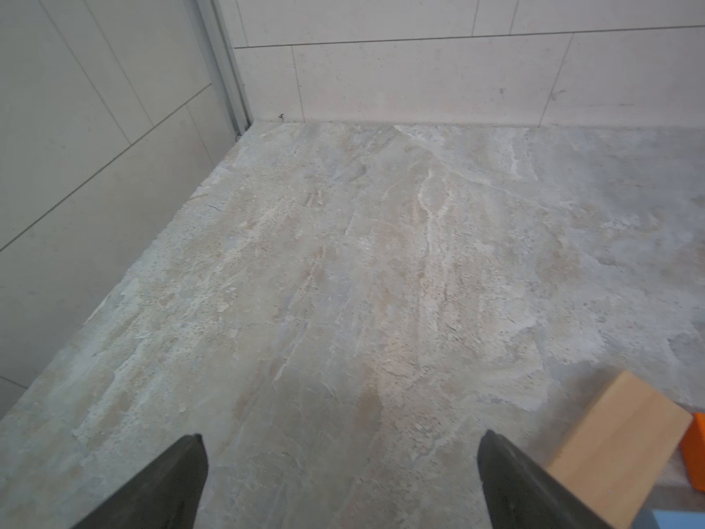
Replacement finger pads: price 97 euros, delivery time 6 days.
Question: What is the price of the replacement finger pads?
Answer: 97 euros

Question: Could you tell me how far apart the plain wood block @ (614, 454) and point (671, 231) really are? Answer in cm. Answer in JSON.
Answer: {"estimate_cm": 18.2}

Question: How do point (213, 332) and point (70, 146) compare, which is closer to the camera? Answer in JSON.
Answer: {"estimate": "point (213, 332)"}

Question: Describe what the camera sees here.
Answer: A mottled grey and beige stone-look surface fills most of the view, with pale tiled or panelled walls behind it and to the left. Two dark gripper fingers reach in from the bottom edge. At the lower right are a light wooden block and parts of an orange object and a blue object, both cut off by the frame.

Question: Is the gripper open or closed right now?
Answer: The gripper is open, with a wide gap between its two dark fingers.

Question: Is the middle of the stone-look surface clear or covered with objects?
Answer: The middle of the surface is clear.

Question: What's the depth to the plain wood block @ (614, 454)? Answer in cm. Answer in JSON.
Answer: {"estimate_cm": 13.9}

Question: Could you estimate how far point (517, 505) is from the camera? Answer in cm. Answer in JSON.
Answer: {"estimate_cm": 7.1}

